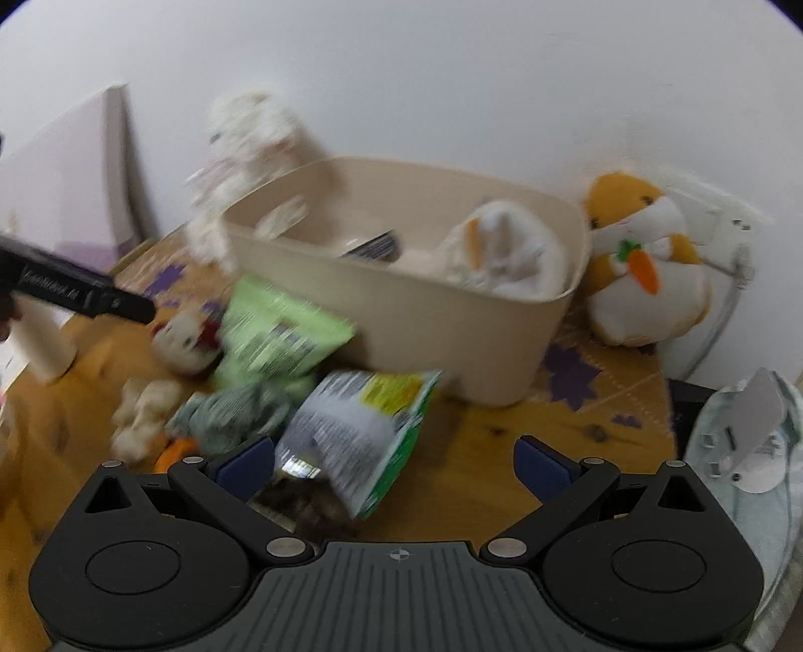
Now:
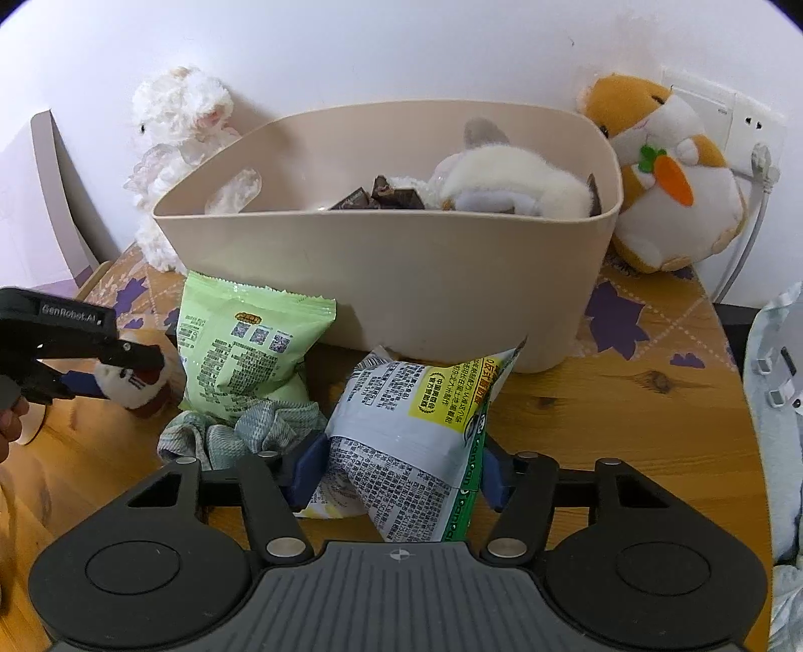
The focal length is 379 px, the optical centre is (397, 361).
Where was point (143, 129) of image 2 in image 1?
[214, 139]
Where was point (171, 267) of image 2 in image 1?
[215, 262]
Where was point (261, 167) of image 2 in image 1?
[310, 197]
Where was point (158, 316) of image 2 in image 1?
[195, 302]
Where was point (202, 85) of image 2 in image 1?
[274, 117]
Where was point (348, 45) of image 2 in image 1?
[401, 108]
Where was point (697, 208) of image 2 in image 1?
[661, 297]
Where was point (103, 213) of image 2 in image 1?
[155, 195]
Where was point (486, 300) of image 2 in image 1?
[461, 345]
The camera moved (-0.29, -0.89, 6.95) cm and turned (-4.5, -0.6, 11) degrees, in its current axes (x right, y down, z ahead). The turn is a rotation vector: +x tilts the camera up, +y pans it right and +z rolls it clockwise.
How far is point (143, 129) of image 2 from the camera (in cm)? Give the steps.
Match in image 1: (214, 139)
Lens distortion: too large to triangulate
Depth ≈ 24.8 cm
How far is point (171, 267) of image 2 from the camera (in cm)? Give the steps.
Match in image 1: (215, 262)
Lens distortion: too large to triangulate
Depth ≈ 36.8 cm
